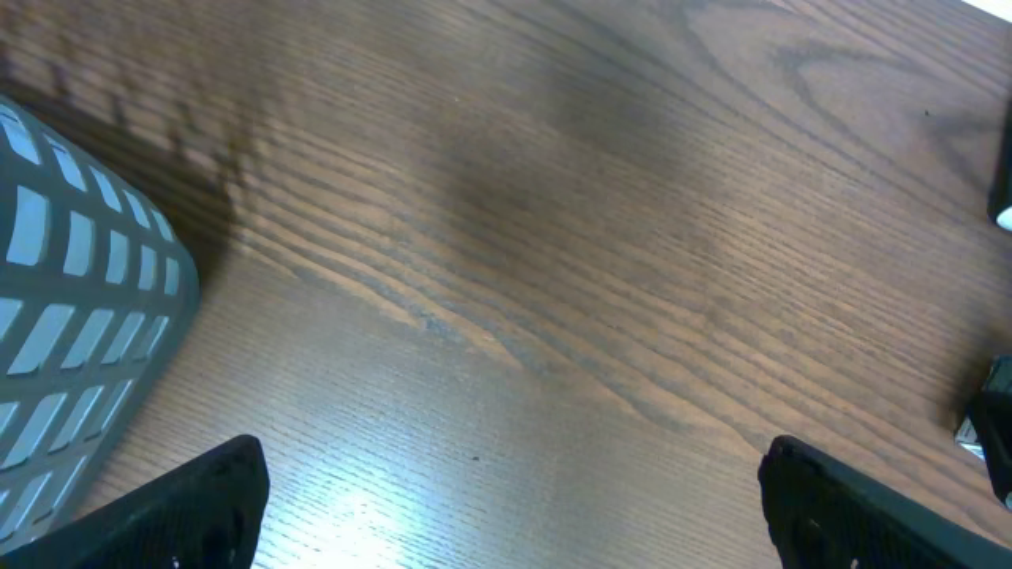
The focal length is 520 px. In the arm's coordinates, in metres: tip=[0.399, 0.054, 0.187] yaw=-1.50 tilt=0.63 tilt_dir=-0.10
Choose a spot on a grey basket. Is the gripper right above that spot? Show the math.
Grey basket: at (100, 294)
Where the gripper would land: (464, 402)
Gap right in the picture ≈ -0.136 m
Gap up in the picture ≈ 0.043 m
Picture right, in the arm's axes = (cos(yaw), sin(yaw)) = (cos(-1.50), sin(-1.50)) = (0.071, -0.997)
Picture up, in the arm's axes = (-sin(yaw), cos(yaw)) = (0.997, 0.071)
Move = gap right * picture right + gap up * picture up = -0.136 * (0.071, -0.997) + 0.043 * (0.997, 0.071) = (0.033, 0.139) m
New position = tip + move = (0.399, 0.054) + (0.033, 0.139) = (0.432, 0.193) m
Distance to move = sqrt(0.033^2 + 0.139^2) = 0.143 m
Lined up (within 0.02 m)? 0.143 >= 0.02, so no
